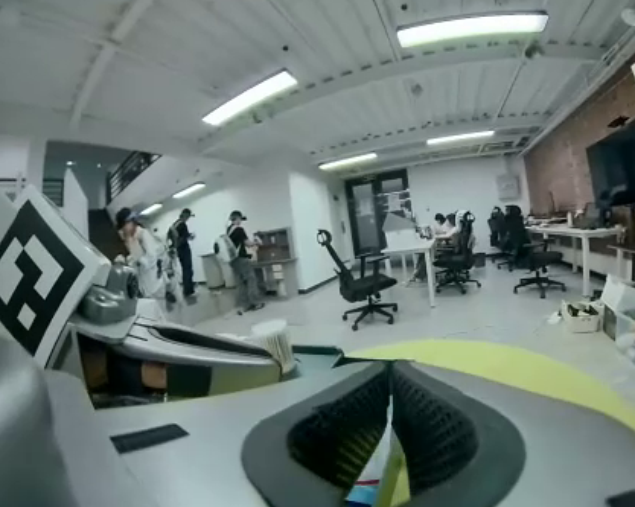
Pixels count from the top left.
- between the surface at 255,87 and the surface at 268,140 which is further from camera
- Of the pair the surface at 255,87 and the surface at 268,140, the one farther out is the surface at 268,140.
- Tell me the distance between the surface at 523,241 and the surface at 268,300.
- Measured point to point, the surface at 523,241 and the surface at 268,300 are 4.57 metres apart.
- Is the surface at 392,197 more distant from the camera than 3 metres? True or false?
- True
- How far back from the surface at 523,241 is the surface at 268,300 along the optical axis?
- The surface at 268,300 is farther from the camera than the surface at 523,241 by 2.57 metres.
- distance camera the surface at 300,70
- Seen from the camera, the surface at 300,70 lies at a depth of 2.41 metres.
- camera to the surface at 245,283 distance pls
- The surface at 245,283 has a depth from the camera of 4.29 metres.
